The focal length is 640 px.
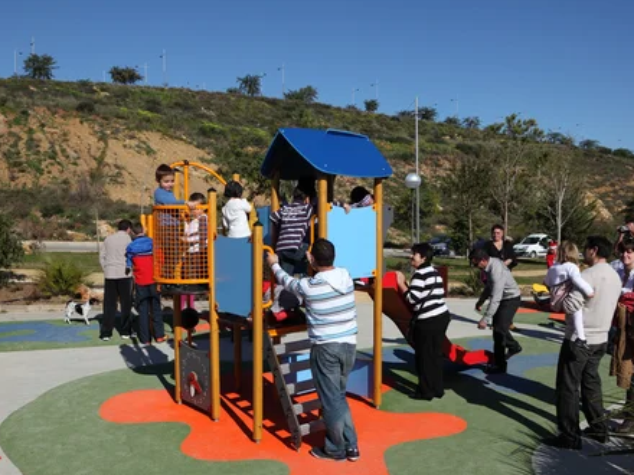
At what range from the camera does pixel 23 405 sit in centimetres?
734

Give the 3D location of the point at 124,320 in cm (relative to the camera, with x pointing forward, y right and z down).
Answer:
(1117, -331, 143)

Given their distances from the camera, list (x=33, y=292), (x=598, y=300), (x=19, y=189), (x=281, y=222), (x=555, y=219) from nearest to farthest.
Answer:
(x=598, y=300), (x=281, y=222), (x=33, y=292), (x=555, y=219), (x=19, y=189)

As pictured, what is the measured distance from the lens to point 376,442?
6.11 m

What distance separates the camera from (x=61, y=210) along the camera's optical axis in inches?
1742

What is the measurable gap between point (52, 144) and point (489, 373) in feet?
170

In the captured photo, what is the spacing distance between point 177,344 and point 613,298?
461cm

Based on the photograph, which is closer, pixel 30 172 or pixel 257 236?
pixel 257 236

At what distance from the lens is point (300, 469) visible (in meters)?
5.44

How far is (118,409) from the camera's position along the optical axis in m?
7.15

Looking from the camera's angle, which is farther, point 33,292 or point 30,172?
point 30,172

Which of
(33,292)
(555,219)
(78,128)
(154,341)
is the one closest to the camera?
(154,341)

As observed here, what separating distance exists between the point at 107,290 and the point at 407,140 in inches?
2756

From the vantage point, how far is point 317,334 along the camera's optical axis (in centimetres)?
546

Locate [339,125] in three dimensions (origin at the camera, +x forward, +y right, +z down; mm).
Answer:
(76251, 2663, -13283)

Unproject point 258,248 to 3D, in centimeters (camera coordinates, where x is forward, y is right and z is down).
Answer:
(596, -54, 10)

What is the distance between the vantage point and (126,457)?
5768mm

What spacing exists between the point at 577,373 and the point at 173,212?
4.29 meters

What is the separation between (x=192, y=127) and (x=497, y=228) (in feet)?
188

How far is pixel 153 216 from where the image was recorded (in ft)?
23.3

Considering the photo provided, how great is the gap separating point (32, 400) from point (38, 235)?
3071 centimetres

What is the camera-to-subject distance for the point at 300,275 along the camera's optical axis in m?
7.13
